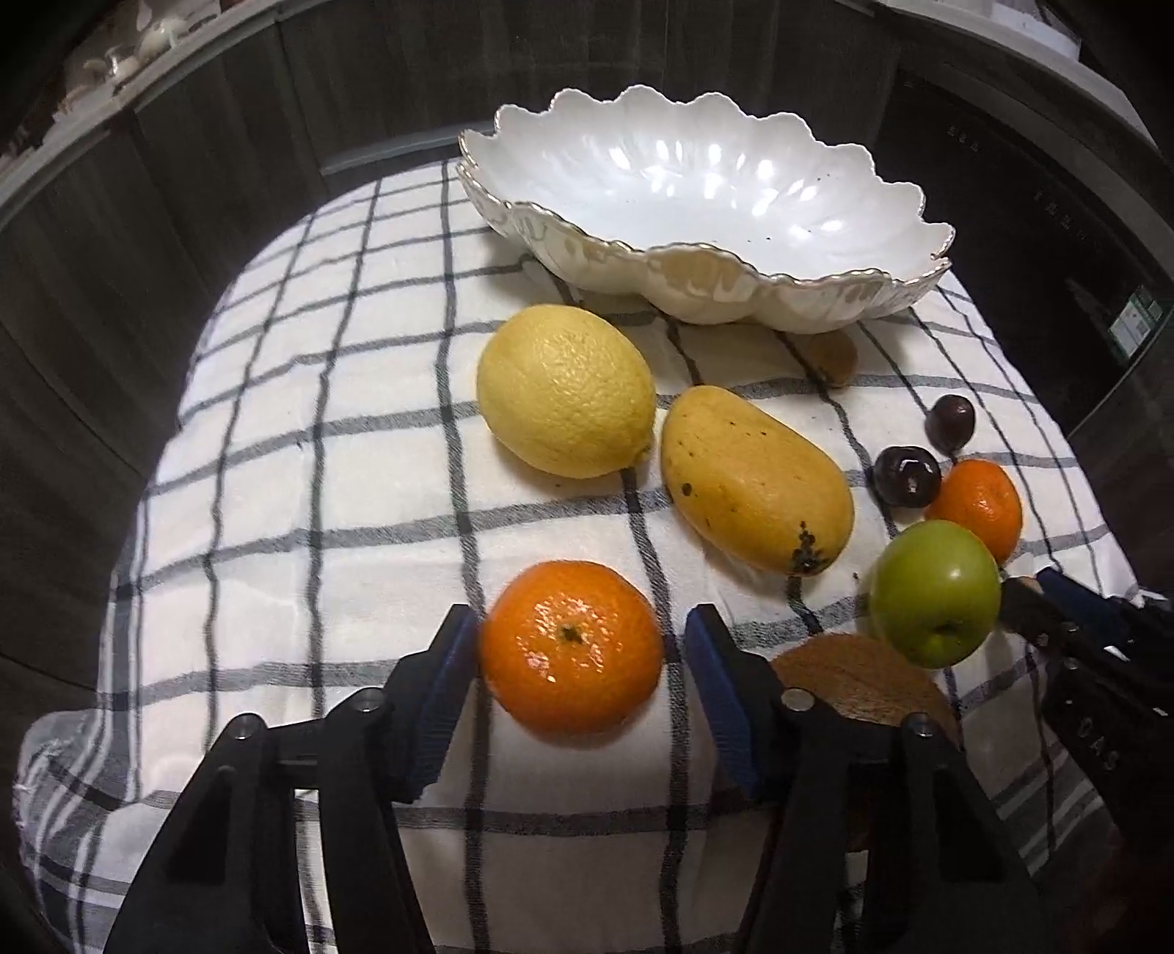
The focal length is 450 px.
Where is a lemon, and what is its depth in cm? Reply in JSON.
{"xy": [564, 389], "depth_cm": 12.6}
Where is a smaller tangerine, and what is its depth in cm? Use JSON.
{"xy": [572, 647], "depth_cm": 9.6}
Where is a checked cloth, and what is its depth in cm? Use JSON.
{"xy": [332, 492], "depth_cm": 16.0}
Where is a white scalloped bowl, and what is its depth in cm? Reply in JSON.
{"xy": [719, 213], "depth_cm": 24.9}
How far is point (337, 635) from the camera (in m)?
0.133
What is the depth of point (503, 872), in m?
0.098
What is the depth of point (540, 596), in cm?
10.4
